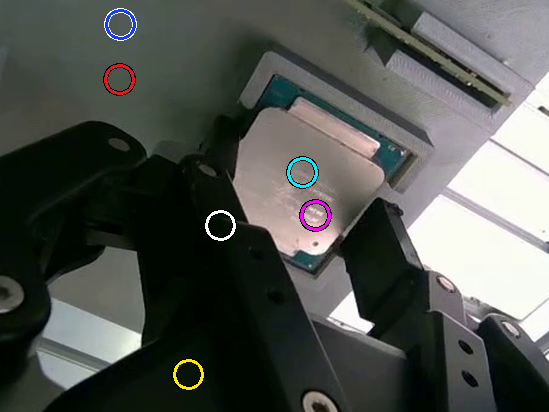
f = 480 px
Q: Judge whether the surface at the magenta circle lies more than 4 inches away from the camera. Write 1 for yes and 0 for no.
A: 1
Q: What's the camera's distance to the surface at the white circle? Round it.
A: About 4 inches.
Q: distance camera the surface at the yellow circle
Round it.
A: About 3 inches.
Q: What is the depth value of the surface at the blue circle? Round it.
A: About 5 inches.
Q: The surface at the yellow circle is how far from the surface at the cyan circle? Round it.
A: About 3 inches.
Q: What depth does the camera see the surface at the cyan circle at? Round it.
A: About 6 inches.
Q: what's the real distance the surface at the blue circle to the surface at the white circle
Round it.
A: About 3 inches.
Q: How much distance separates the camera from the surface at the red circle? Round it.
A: About 6 inches.
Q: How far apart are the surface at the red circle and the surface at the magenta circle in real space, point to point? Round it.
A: About 3 inches.
